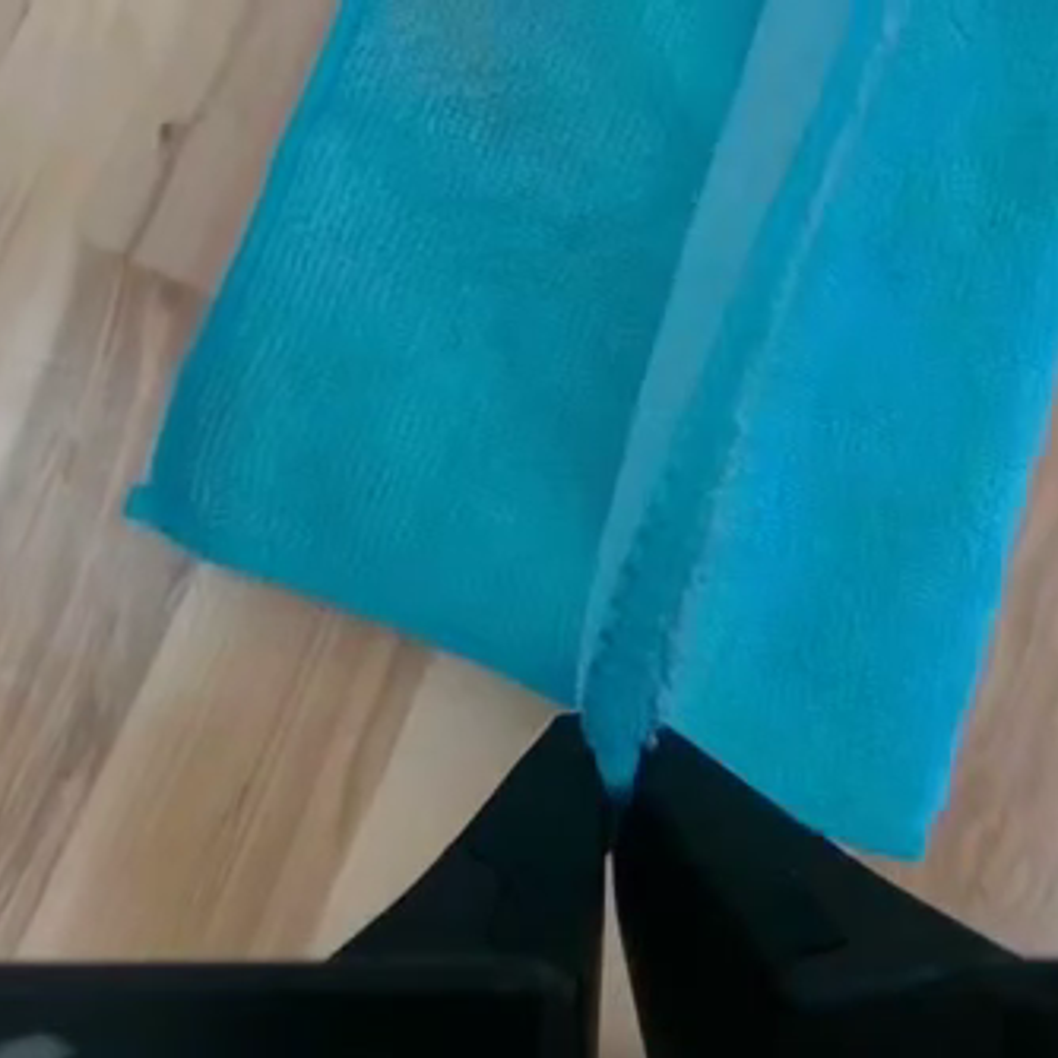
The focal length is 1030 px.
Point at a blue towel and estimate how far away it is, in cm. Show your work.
Pixel: (609, 410)
Edges: (255, 218), (1040, 434)
Span in pixels = sqrt((1040 - 255)**2 + (434 - 218)**2) = 814 px
Actual span ~ 14.8 cm
Distance from the camera = focal length * actual span / span in pixels = 1030 * 14.8 / 814 = 18.7 cm
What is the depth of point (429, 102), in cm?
18.3
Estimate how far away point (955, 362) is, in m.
0.19
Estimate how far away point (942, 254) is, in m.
0.19
